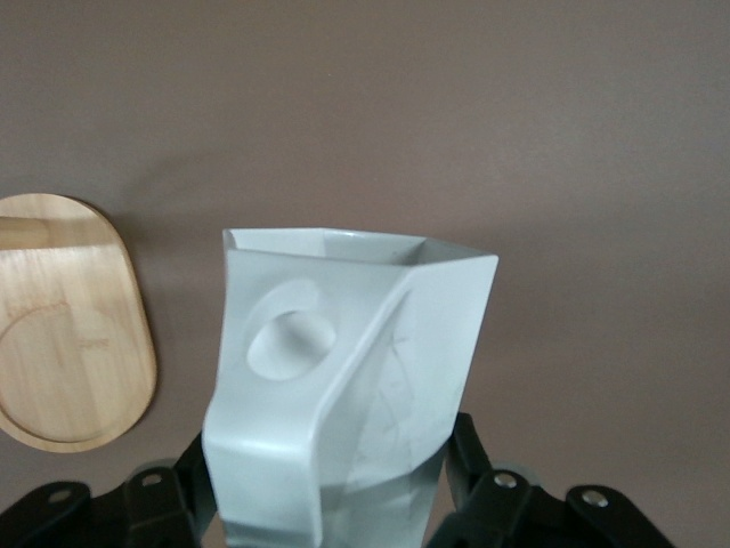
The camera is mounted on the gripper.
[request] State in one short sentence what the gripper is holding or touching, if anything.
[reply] The gripper is holding a white, angular, open-topped container.
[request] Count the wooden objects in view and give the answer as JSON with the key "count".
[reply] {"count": 1}
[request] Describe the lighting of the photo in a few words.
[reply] Dim, with soft shadows.
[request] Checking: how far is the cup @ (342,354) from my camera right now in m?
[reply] approx. 0.097 m
